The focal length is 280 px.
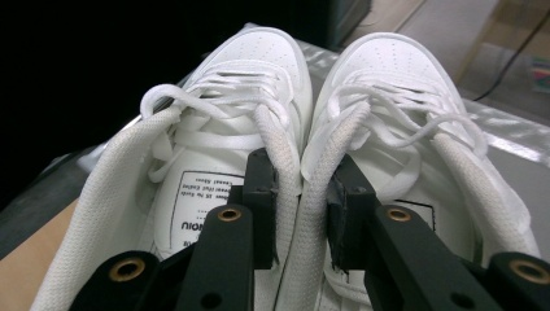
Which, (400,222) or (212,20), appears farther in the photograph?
(212,20)

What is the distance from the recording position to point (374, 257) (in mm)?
74

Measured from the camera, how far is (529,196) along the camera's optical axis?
22.8cm

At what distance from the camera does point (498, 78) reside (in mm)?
1431

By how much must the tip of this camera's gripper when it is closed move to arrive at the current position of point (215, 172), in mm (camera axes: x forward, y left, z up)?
(26, 37, -2)

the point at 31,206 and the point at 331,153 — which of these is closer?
the point at 331,153

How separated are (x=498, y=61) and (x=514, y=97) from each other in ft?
0.827

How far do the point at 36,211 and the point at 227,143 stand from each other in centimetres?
143.8

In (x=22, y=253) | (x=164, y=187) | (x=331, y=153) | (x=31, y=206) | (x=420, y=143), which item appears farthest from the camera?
(x=31, y=206)

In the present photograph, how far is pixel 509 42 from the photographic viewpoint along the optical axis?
1153mm

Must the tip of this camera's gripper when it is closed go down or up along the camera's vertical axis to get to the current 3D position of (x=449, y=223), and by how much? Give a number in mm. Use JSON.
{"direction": "down", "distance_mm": 20}

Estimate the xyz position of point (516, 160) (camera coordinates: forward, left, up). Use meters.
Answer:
(0.242, -0.210, -0.004)

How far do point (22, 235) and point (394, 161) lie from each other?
4.880ft

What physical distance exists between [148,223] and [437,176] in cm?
13.0

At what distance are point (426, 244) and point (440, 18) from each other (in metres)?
2.100

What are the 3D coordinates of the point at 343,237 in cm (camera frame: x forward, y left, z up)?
(8.0, -2.0, -2.3)

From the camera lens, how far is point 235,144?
0.450 ft

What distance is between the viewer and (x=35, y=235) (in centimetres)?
44.4

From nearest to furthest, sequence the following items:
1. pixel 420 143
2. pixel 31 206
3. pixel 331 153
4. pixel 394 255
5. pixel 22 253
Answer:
1. pixel 394 255
2. pixel 331 153
3. pixel 420 143
4. pixel 22 253
5. pixel 31 206

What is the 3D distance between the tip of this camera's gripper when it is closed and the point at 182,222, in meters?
0.056

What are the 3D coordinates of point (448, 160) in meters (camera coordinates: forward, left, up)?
(0.101, -0.062, -0.002)

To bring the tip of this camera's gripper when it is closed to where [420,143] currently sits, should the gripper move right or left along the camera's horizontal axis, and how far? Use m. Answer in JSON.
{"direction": "right", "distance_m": 0.054}

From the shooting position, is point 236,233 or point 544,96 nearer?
point 236,233

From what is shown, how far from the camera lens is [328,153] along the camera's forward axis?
0.309ft

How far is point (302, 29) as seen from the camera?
135.0 cm

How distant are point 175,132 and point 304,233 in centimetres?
8.8

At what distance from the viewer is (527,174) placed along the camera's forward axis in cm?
23.6
